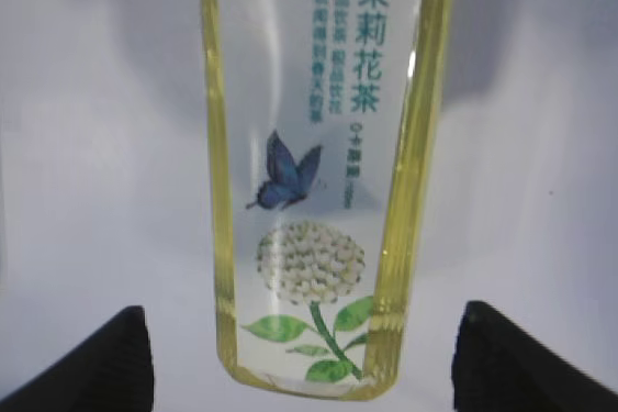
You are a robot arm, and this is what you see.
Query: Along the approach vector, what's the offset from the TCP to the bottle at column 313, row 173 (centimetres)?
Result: 2.0 cm
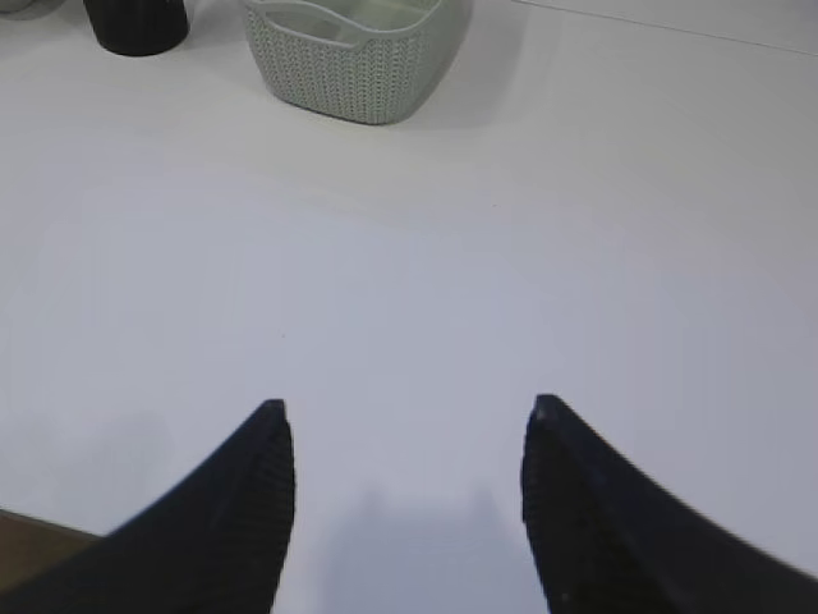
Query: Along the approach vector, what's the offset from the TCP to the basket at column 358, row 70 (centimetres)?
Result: 37.9 cm
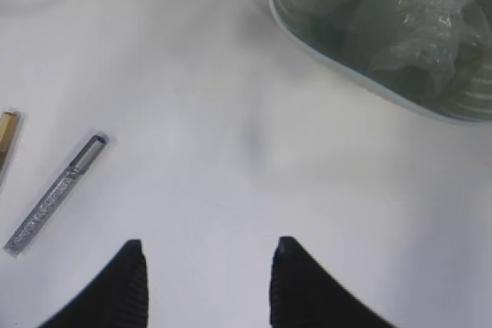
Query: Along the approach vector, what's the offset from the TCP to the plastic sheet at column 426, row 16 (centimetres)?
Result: 17.3 cm
